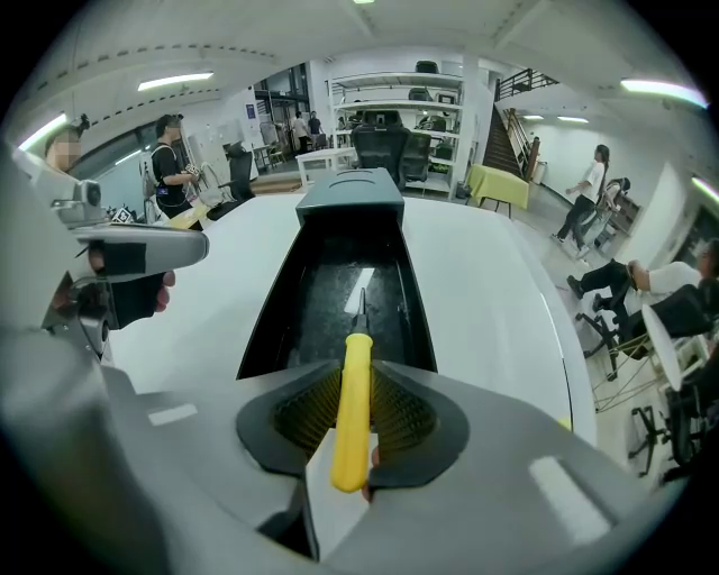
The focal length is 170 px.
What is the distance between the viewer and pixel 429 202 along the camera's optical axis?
37.3cm

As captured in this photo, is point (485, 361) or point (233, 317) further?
point (233, 317)

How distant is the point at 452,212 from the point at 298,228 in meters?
0.332

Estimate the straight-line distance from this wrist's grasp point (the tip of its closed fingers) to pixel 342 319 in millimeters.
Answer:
70

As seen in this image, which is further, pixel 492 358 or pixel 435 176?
pixel 435 176

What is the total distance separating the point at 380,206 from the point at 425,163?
2.141m

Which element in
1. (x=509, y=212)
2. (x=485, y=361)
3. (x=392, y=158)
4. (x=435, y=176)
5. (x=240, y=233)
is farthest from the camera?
(x=435, y=176)

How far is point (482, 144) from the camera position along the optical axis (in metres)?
2.960

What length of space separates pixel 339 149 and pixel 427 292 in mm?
2704

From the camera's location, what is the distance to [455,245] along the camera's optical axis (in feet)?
0.839

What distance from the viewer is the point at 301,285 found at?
0.206 metres

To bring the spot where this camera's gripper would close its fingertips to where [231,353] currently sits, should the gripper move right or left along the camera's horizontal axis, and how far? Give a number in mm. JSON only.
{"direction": "left", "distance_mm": 132}

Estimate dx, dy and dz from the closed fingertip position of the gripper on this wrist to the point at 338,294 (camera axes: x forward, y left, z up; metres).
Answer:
(0.088, 0.016, 0.037)

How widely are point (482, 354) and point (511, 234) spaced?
29.5 cm

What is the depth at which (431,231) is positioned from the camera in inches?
11.14

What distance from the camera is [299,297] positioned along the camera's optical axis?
19.5cm

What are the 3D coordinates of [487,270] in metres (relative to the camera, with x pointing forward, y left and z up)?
(0.215, -0.188, 0.016)

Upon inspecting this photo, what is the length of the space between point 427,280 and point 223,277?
1.024 feet

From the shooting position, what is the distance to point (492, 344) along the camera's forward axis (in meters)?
0.143

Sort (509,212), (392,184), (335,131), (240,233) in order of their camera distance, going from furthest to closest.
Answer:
(335,131)
(509,212)
(240,233)
(392,184)

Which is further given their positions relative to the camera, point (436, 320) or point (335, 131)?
point (335, 131)

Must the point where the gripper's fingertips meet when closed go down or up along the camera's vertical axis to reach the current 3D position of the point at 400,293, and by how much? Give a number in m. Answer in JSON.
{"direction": "up", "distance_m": 0.039}

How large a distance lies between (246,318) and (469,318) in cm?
26.0

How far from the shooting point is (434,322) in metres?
0.167

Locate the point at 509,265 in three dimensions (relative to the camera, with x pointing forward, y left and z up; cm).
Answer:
(21.8, -24.0, 2.5)

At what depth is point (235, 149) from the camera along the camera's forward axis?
142.9 centimetres

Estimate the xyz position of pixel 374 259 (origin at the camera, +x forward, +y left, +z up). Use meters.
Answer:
(0.226, -0.021, 0.028)
